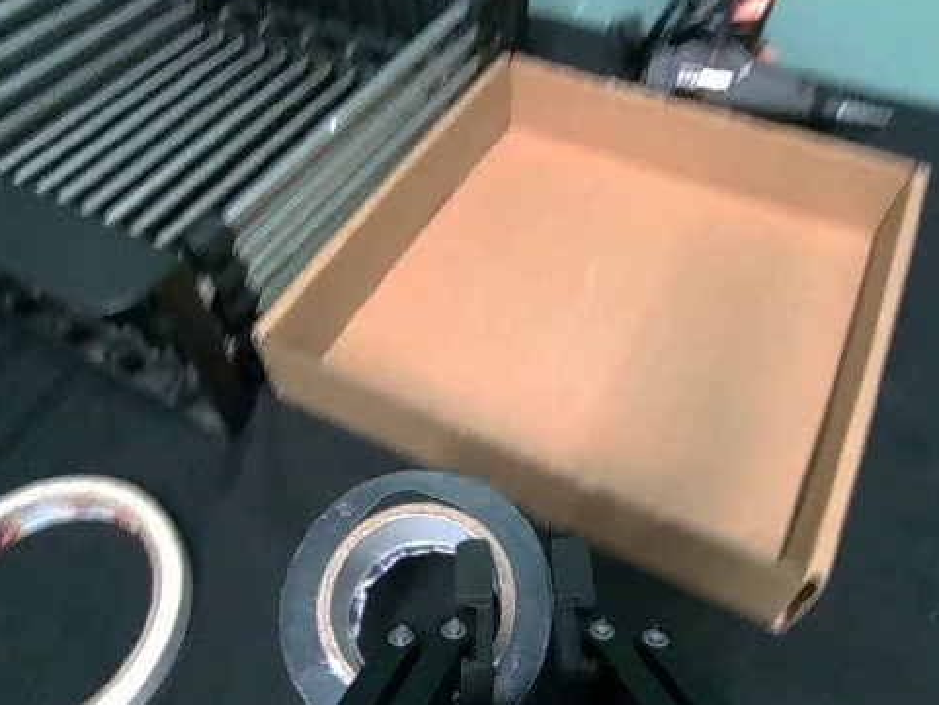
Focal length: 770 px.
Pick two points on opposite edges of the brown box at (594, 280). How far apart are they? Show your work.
Actual size ≈ 20.3 cm
Endpoints: (384, 184), (872, 408)
Apparent size = √((872 − 384)² + (408 − 184)²) = 537 px
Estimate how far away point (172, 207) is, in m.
0.366
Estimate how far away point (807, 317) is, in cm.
32.2
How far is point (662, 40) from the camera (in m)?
0.394
